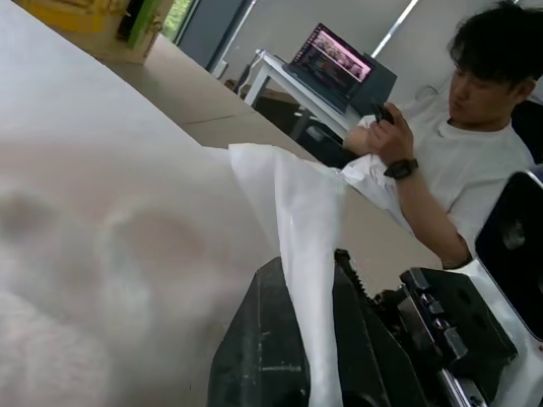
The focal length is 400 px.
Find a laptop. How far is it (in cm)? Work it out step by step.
Location: (327, 65)
Endpoints: (303, 47), (358, 89)
Size in the image = √((358 − 303)² + (89 − 47)²) = 69 px
Physical size ≈ 24.3 cm
Distance from the camera = focal length × physical size ÷ size in the image = 400 × 24.3 ÷ 69 = 140.9 cm
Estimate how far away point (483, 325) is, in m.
0.116
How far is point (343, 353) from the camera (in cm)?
6.2
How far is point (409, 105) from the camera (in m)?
1.040
